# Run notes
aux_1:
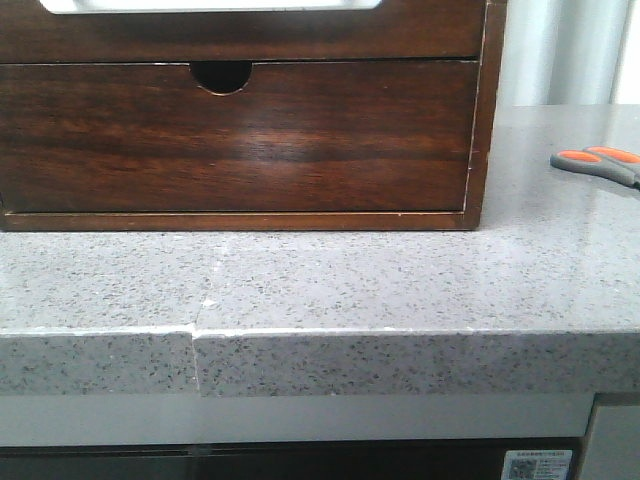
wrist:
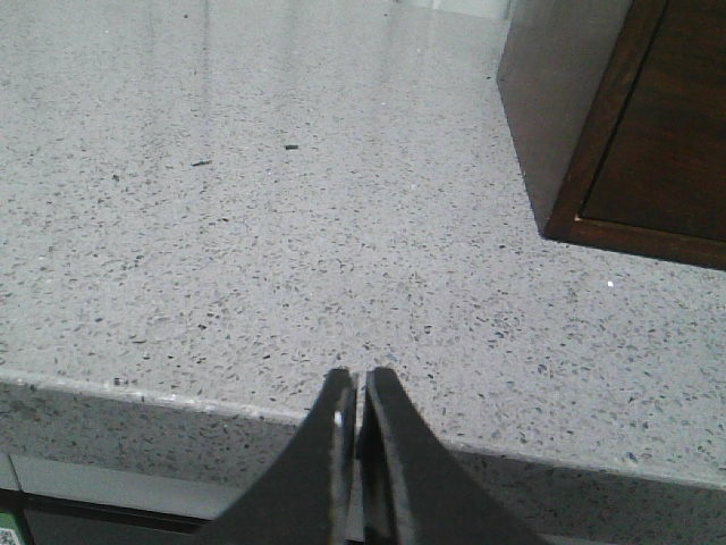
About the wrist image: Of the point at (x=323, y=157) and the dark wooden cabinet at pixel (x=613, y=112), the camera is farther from the point at (x=323, y=157).
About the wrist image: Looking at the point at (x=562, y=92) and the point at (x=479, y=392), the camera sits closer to the point at (x=479, y=392).
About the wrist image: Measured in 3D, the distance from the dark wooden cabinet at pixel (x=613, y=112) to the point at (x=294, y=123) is 19 centimeters.
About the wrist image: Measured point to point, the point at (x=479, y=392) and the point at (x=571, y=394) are 3 centimeters apart.
